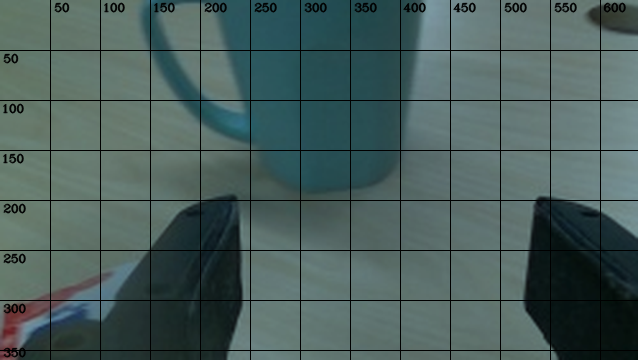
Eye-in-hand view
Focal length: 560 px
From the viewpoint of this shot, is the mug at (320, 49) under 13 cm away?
Nope

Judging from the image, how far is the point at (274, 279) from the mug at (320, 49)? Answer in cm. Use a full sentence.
The distance separating the point at (274, 279) and the mug at (320, 49) is roughly 9.0 cm.

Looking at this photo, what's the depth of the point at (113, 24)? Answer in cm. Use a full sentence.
The camera sees the point at (113, 24) at a depth of 42.4 cm.

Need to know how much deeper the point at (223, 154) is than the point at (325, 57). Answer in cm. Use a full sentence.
Relative to the camera, the point at (223, 154) is deeper than the point at (325, 57) by 8.1 cm.

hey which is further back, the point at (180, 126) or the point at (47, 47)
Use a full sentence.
Given the point at (180, 126) and the point at (47, 47), the farther one from the lens is the point at (47, 47).

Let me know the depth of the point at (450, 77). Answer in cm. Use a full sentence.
The point at (450, 77) is at a depth of 32.9 cm.

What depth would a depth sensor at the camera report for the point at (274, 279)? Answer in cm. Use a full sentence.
The z-distance from the camera to the point at (274, 279) is 22.0 cm.

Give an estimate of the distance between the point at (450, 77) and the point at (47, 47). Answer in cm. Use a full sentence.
The distance of the point at (450, 77) from the point at (47, 47) is about 28.2 cm.

